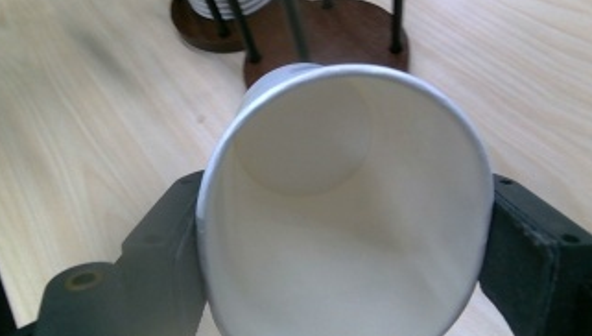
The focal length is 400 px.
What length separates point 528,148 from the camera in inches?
8.21

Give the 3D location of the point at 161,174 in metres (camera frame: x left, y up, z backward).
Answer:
(0.083, -0.004, -0.251)

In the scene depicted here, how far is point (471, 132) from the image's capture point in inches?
3.01

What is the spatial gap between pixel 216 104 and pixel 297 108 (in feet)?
0.457

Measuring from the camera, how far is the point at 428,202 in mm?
102

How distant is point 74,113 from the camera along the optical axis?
0.294m

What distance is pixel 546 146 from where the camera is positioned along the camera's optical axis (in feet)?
0.678

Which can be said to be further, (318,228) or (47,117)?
(47,117)

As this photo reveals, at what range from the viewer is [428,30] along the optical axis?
262 mm

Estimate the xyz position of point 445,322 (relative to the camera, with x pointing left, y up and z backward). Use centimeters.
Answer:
(-3.3, -3.4, -8.6)

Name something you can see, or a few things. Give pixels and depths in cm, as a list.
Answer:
- single white paper cup (345, 228): 13.2 cm
- holder (332, 37): 26.1 cm

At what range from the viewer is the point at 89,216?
0.246 m

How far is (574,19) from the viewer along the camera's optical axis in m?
0.242

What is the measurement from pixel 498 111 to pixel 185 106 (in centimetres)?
19.7

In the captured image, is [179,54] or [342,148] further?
[179,54]

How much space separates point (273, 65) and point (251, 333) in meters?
0.203

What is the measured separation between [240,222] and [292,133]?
0.047 m

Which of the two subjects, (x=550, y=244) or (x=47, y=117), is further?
(x=47, y=117)
